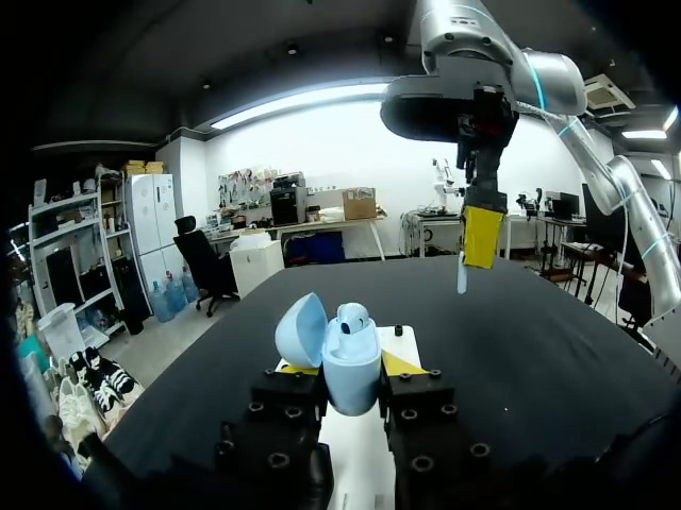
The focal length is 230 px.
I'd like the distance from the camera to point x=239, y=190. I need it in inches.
119.9 in
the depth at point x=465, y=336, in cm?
26.4 cm
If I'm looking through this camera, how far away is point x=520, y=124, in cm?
228.5 cm
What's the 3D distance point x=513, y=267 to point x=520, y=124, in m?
3.640 m
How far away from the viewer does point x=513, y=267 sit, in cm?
48.4 cm
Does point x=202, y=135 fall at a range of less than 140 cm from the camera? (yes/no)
no
